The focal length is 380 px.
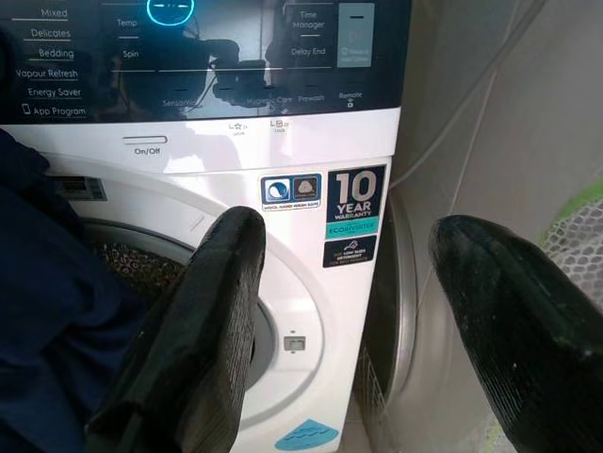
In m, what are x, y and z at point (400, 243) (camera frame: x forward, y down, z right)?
(0.498, 0.032, 0.130)

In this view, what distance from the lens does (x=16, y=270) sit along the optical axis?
8.06 inches

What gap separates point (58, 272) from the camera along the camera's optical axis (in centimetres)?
21.8

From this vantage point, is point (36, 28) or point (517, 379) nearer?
point (517, 379)

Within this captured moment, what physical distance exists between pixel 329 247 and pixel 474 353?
0.829ft

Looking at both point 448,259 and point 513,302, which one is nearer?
point 513,302

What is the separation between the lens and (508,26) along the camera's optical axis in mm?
310

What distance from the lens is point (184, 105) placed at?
0.823ft

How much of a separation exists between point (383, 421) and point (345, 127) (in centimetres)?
58.4

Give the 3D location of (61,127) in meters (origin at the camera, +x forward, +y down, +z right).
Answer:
(0.251, -0.060, -0.159)

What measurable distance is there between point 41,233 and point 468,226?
23.0cm

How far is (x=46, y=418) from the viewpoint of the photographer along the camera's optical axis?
0.758ft

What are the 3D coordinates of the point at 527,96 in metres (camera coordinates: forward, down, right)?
(0.296, -0.095, 0.176)

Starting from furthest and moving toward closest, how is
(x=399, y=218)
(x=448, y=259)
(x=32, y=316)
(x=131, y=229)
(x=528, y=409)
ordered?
(x=399, y=218), (x=131, y=229), (x=32, y=316), (x=448, y=259), (x=528, y=409)

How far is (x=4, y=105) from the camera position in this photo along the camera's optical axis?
24.0cm

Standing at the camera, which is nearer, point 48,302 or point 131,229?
point 48,302

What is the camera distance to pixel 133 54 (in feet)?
0.77

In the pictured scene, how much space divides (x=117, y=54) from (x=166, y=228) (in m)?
0.14

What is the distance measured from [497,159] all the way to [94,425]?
1.180 ft

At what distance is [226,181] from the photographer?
285 millimetres

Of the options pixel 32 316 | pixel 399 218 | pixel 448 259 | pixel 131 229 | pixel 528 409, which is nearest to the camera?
pixel 528 409

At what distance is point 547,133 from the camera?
0.28 metres

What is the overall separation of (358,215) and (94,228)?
0.22m
